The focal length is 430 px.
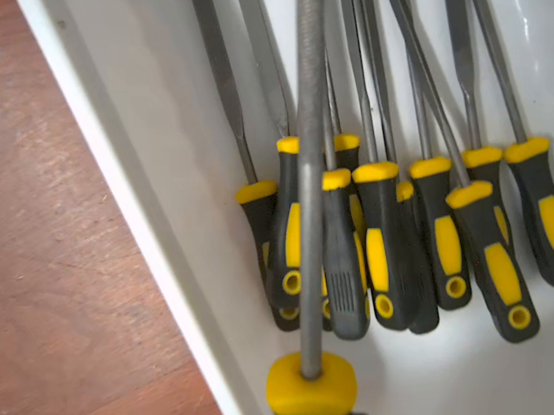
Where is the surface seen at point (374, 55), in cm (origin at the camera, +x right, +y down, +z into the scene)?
(3.9, -5.6, 16.7)

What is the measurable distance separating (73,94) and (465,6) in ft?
0.454

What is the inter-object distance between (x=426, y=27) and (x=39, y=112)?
0.520 feet

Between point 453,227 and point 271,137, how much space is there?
0.081 m

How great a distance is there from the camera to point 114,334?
8.29 inches

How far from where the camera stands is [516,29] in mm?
163

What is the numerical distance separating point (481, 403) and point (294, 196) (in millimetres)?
112

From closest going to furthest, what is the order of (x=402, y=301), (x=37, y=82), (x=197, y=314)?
(x=197, y=314) < (x=402, y=301) < (x=37, y=82)

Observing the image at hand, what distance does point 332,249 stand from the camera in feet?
0.541

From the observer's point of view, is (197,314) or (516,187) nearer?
(197,314)

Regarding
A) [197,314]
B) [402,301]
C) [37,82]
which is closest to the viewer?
[197,314]

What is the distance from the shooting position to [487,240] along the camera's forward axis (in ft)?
0.525

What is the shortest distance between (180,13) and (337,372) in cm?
13.6

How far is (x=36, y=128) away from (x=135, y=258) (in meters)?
0.063

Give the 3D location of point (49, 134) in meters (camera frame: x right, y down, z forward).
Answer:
(-0.092, -0.028, 0.188)

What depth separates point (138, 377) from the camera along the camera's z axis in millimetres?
216

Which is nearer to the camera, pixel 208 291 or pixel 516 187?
pixel 208 291

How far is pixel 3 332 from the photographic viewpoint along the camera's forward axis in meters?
0.213

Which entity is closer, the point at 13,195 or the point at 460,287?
the point at 460,287

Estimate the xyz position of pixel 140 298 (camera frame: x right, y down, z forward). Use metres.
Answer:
(-0.060, 0.038, 0.205)

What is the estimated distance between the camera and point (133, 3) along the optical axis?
170 mm

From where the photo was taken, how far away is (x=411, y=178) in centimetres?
16.9

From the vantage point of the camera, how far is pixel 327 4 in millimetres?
164
